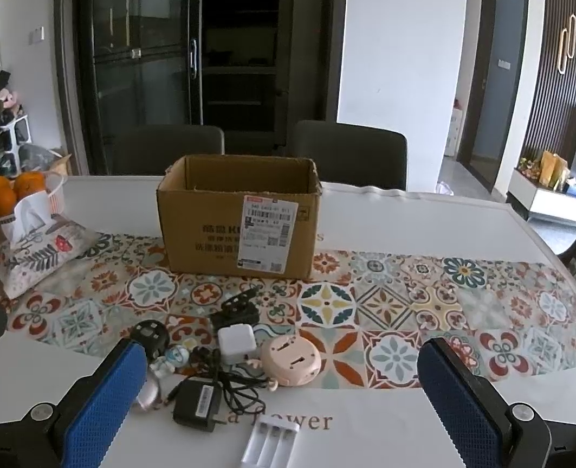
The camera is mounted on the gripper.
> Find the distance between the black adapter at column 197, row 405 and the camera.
About 30.9 cm
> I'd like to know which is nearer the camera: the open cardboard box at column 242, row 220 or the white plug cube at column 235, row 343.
The white plug cube
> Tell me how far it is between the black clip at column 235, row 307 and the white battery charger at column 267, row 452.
About 19.1 cm
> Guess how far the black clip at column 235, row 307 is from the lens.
About 42.4 cm
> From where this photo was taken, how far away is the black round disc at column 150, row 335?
About 38.7 cm
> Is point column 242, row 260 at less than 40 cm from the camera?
No
